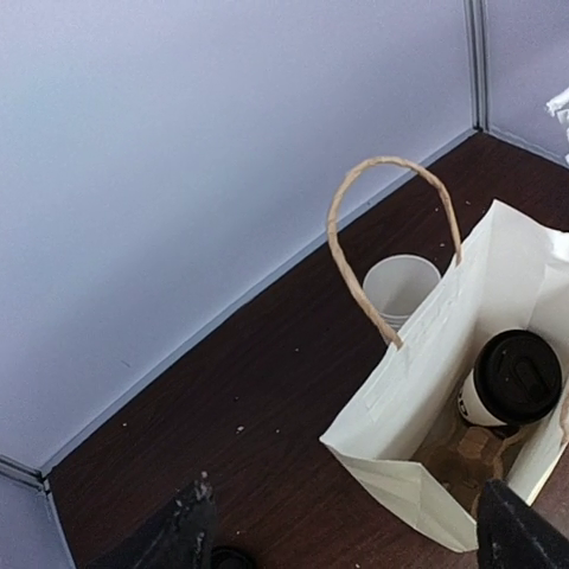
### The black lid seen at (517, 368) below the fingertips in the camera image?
No.

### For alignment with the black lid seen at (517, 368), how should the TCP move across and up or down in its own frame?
Right by 15.3 centimetres / down by 10.6 centimetres.

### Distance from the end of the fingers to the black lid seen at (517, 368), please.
Roughly 28.2 centimetres.

